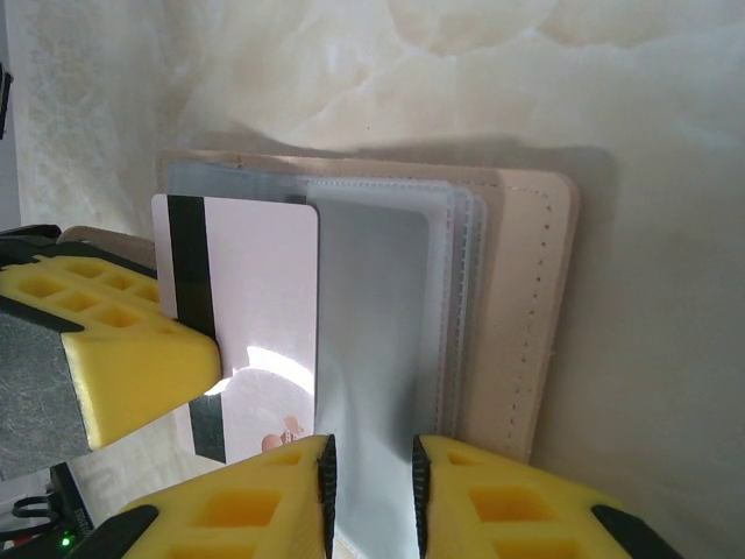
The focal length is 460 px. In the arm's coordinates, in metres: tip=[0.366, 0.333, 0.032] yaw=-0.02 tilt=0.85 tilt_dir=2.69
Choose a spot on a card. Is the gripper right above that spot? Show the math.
Card: at (262, 315)
Spot straight below the gripper: (397, 446)
Offset right in the picture ≈ -0.043 m
Offset up in the picture ≈ 0.023 m
Picture right, in the arm's axes = (cos(yaw), sin(yaw)) = (cos(-0.02), sin(-0.02)) = (1.000, -0.020)
Picture up, in the arm's axes = (-sin(yaw), cos(yaw)) = (0.020, 1.000)
Move = offset right × picture right + offset up × picture up = -0.043 × (1.000, -0.020) + 0.023 × (0.020, 1.000) = (-0.043, 0.024) m
Target = tip + move = (0.366, 0.333) + (-0.043, 0.024) = (0.323, 0.357) m
Distance to move = √((-0.043)² + 0.024²) = 0.049 m
Lined up (within 0.02 m)? 0.049 ≥ 0.02, so no
